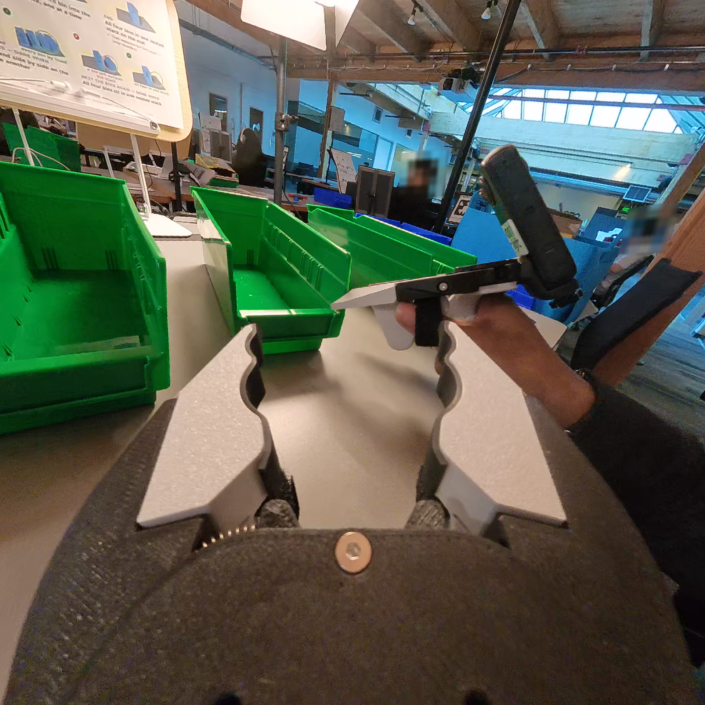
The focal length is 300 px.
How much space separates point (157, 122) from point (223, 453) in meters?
0.710

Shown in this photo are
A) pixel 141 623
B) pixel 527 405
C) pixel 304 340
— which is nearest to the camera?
pixel 141 623

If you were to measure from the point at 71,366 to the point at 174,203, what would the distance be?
1.802 meters

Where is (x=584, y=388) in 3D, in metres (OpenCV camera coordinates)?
(0.165, 0.026, 0.211)

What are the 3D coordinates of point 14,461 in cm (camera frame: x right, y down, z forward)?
(-17.7, 5.7, 15.5)

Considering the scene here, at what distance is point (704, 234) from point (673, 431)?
1.573 meters

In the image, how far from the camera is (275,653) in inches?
1.58

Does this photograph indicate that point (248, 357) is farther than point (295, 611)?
Yes

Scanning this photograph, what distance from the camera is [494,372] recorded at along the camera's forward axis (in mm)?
97

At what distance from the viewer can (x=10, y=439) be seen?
164 millimetres

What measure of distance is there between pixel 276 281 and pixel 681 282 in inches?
49.16

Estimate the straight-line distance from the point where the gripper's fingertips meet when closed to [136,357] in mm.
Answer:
124

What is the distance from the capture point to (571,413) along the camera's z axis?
0.211 m

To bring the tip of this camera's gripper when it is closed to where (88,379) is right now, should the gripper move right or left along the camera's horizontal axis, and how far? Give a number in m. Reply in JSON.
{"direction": "left", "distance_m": 0.143}

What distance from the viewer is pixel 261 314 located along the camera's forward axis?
0.790 feet

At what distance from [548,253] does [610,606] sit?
23.3 cm

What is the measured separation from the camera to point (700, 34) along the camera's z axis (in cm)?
358.4

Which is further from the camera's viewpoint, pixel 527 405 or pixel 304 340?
pixel 304 340

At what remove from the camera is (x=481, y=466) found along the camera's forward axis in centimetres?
6.8

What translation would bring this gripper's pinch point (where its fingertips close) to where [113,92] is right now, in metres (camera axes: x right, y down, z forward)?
(-0.389, -0.406, 0.328)

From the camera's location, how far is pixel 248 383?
9.5cm

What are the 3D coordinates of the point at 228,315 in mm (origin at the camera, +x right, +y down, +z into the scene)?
(-113, -33, 270)

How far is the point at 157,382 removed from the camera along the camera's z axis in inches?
7.09

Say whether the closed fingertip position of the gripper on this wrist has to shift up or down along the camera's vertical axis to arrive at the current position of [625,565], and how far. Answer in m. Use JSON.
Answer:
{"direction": "down", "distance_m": 0.054}

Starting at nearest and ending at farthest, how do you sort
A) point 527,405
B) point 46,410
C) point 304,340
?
point 527,405 → point 46,410 → point 304,340

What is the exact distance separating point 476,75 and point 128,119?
21.971 ft
